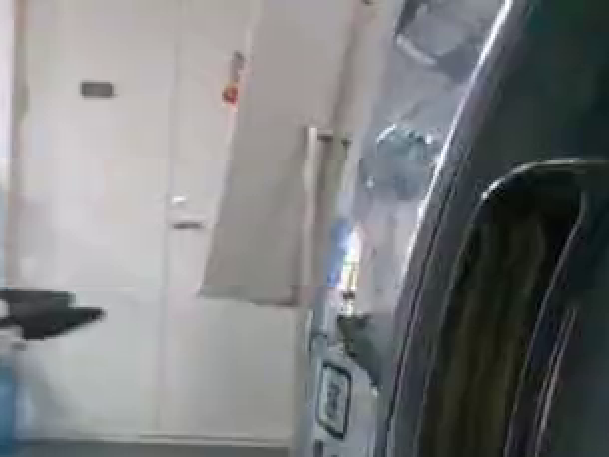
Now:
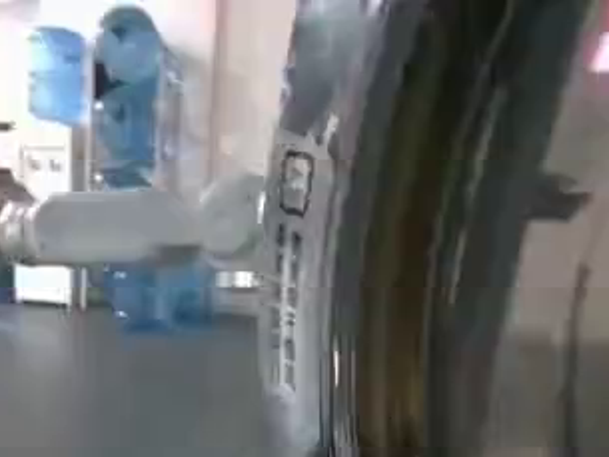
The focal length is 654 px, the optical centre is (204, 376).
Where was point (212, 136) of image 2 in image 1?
[10, 259]
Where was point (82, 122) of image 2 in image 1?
out of view
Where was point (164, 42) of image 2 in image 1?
out of view
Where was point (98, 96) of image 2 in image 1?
out of view
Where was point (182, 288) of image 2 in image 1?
out of view
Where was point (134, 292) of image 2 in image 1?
out of view
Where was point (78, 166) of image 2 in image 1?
out of view
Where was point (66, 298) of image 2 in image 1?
out of view
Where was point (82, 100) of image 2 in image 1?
out of view
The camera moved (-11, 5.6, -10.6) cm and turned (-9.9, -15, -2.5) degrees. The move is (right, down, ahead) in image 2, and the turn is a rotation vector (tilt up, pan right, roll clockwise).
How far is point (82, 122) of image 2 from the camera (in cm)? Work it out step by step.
Same point in image 1: out of view, so can't triangulate
Depth by eye ≈ 293.1 cm
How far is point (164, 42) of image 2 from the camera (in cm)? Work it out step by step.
Same point in image 1: out of view, so can't triangulate
Depth by eye ≈ 291.4 cm
